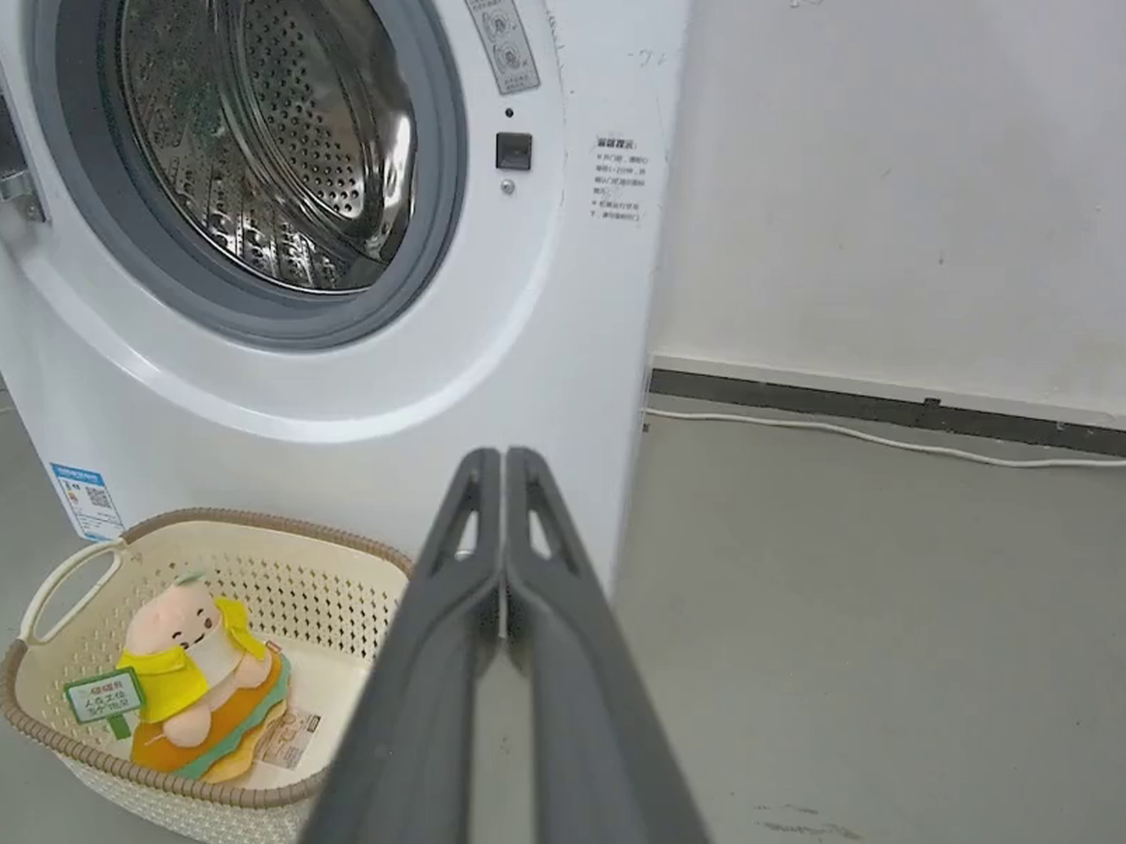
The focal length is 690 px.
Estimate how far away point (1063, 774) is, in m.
0.57
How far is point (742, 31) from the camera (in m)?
0.79
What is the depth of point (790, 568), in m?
0.79
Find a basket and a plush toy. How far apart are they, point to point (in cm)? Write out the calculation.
Basket: at (317, 579), depth ≈ 64.7 cm
Plush toy: at (212, 675), depth ≈ 54.8 cm
Offset across the image ≈ 8.2 cm
Depth offset = 64.7 − 54.8 = 9.9 cm
Straight-line distance = √(offset across the image² + depth offset²) = √(8.2² + 9.9²) = 12.9 cm
